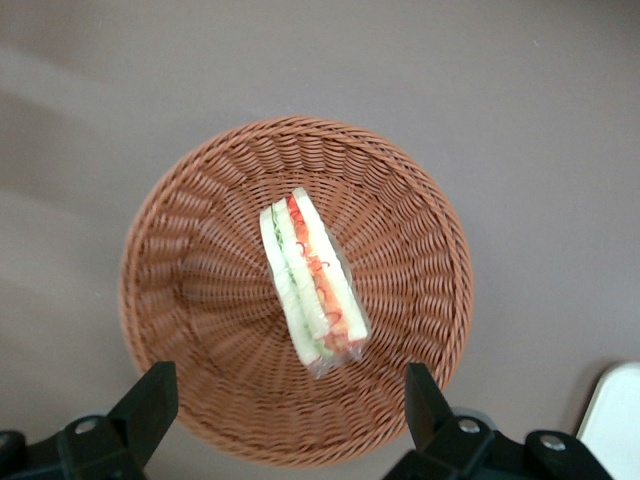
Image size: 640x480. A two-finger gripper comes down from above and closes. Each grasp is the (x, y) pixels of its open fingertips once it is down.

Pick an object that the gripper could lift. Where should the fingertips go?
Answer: [[271, 325], [365, 267]]

